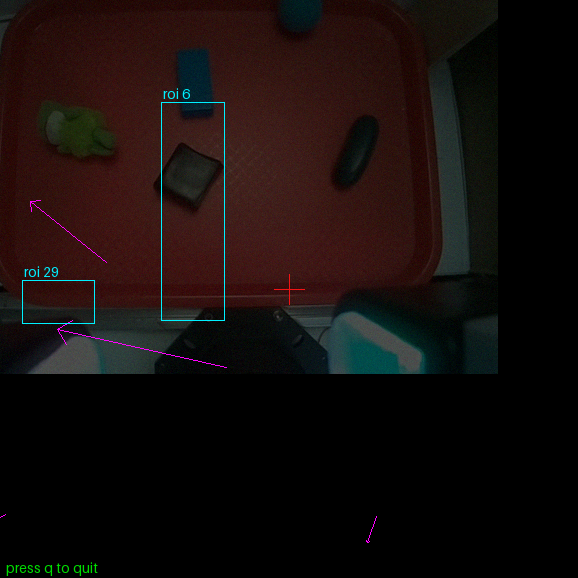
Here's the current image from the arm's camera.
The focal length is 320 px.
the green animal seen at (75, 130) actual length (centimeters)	7
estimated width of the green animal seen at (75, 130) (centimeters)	4
